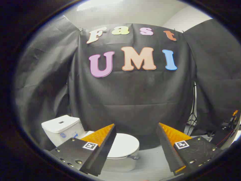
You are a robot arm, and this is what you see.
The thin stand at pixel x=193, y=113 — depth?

Around 75.1 cm

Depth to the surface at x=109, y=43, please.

Around 86.5 cm

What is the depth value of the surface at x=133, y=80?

Around 81.1 cm

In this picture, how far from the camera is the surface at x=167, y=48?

Around 80.5 cm

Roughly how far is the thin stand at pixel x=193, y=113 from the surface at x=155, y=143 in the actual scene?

Around 70.4 cm

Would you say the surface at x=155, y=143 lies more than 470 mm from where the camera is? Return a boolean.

True

